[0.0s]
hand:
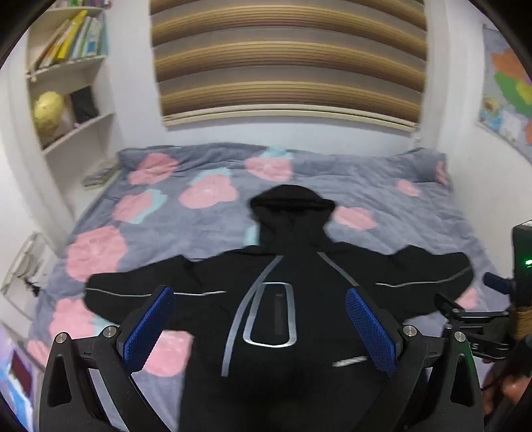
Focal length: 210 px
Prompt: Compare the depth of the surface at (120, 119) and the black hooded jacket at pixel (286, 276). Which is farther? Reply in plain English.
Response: The surface at (120, 119), it's more distant.

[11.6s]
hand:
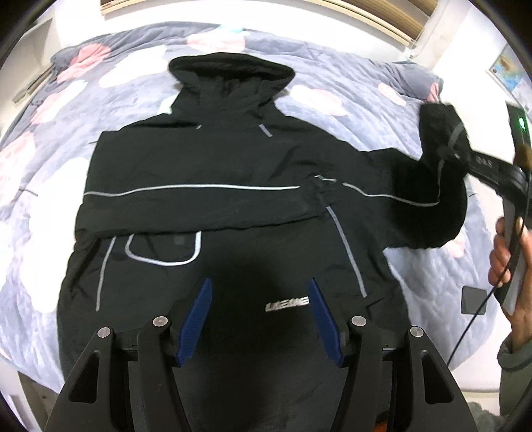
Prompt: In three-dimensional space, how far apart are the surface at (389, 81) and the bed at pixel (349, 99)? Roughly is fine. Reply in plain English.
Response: About 38 cm.

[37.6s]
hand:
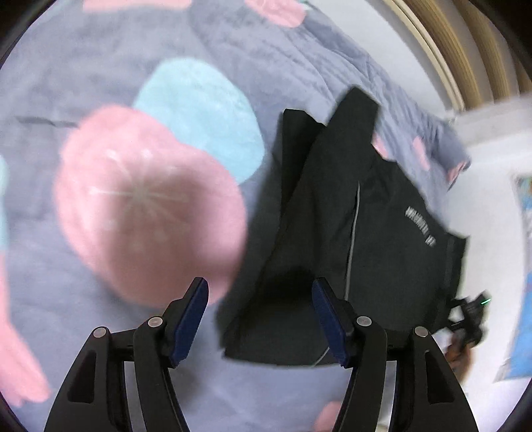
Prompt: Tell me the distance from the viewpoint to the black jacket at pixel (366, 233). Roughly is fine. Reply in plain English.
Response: I'd estimate 20 cm.

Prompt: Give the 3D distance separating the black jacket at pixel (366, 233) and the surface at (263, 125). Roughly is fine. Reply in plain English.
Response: About 17 cm.

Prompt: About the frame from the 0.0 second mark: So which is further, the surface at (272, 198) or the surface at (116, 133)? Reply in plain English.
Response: The surface at (116, 133) lies farther out.

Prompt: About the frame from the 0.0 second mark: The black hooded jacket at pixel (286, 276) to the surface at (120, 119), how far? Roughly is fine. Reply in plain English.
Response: ~129 cm

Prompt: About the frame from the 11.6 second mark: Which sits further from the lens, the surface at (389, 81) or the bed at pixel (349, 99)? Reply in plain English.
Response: The surface at (389, 81) is further away.

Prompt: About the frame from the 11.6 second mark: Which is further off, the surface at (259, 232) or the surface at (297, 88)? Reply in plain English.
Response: My answer is the surface at (297, 88).

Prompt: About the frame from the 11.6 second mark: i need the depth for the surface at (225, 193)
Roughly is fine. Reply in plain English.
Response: About 29 cm.

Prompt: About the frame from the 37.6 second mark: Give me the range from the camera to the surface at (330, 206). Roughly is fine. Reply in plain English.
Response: 16 cm or so.

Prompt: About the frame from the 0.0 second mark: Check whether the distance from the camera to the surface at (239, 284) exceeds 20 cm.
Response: Yes

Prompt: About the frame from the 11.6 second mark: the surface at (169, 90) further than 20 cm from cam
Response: Yes

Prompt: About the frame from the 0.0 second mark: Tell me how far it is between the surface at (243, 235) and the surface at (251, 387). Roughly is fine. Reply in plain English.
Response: Close to 47 cm.

